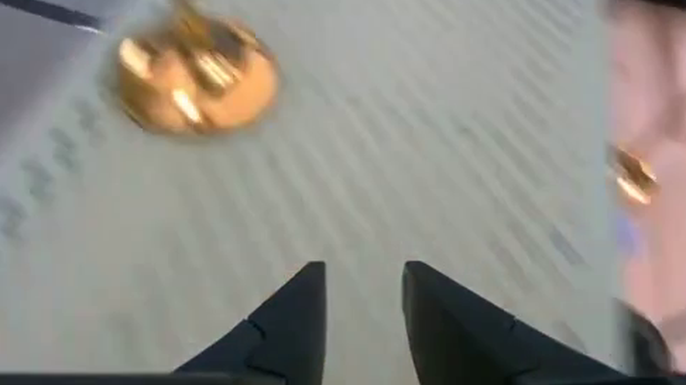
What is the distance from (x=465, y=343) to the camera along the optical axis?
7.1 cm

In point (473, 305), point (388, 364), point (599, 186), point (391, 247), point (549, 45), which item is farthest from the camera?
point (549, 45)

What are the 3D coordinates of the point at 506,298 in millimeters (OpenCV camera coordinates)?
(59, 38, 166)

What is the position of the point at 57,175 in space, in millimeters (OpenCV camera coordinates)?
(-110, -7, 171)

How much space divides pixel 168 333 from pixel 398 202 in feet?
0.32

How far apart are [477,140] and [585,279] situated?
71 millimetres

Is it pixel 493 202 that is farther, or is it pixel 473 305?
pixel 493 202

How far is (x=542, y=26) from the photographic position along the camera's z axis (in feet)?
0.79

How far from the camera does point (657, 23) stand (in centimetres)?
52.1

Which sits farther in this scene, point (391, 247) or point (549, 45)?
point (549, 45)

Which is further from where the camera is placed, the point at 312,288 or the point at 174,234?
the point at 174,234

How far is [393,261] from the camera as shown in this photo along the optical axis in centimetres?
16.9

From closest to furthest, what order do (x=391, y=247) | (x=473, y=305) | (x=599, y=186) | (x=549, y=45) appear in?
(x=473, y=305)
(x=391, y=247)
(x=599, y=186)
(x=549, y=45)

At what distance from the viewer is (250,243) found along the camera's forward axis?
0.17 meters

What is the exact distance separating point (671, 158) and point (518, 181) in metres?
0.31

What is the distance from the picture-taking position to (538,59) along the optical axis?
22.9cm

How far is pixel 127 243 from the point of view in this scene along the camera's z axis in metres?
0.16

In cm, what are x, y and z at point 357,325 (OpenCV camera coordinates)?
(0.5, 4.5, 15.5)

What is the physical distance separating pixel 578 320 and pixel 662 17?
0.52m

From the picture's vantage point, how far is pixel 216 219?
0.17 metres

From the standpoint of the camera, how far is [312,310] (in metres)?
0.08

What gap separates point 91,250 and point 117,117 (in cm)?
6.0
